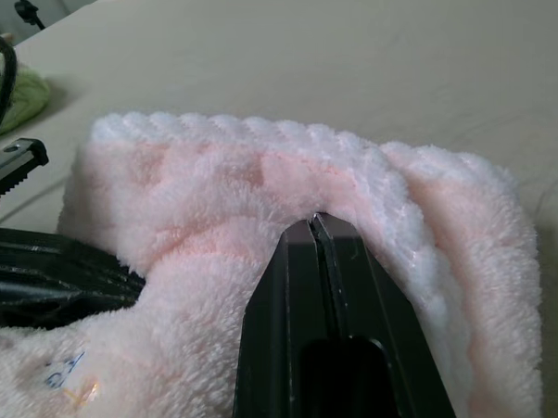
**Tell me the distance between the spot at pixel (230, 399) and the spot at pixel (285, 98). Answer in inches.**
Best guess: 6.8 in.

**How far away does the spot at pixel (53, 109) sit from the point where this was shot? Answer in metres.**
Maybe 0.324 m.

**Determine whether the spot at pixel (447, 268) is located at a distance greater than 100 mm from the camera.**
no

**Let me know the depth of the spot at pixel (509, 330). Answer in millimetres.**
Its depth is about 73 mm.

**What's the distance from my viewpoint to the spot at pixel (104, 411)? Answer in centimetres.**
The spot at pixel (104, 411) sits about 6.5 cm away.

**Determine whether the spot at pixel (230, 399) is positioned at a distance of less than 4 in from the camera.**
yes

